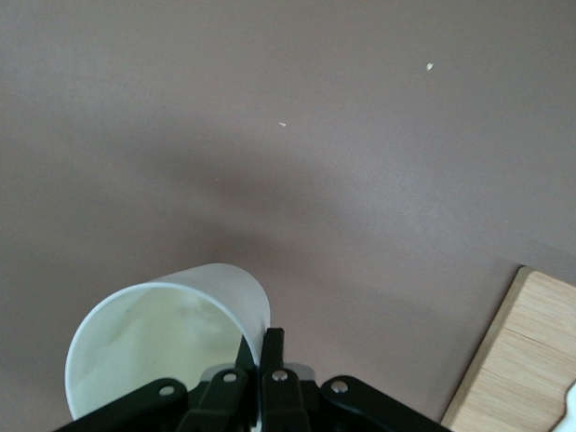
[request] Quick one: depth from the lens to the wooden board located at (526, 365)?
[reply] 29 cm.
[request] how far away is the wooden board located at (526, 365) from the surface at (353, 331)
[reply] 14 cm.
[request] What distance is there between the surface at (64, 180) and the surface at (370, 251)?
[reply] 28 cm.
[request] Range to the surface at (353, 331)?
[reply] 31 cm.
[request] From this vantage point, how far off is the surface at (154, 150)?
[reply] 31 cm.
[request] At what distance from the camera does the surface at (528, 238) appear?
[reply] 29 cm.
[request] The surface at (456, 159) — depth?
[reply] 29 cm.
